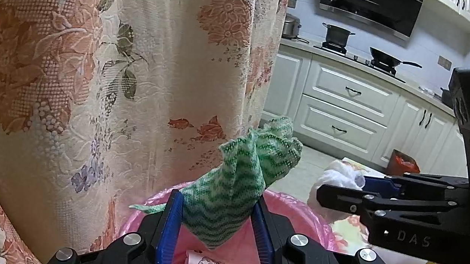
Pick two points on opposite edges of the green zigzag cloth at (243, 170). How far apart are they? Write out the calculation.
True size ≈ 7.7 cm
Edges: (190, 230), (290, 119)
Size in pixels = sqrt((290 - 190)^2 + (230 - 119)^2) = 149 px
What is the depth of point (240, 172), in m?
0.10
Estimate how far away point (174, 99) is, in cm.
27.9
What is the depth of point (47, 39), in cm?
8.7
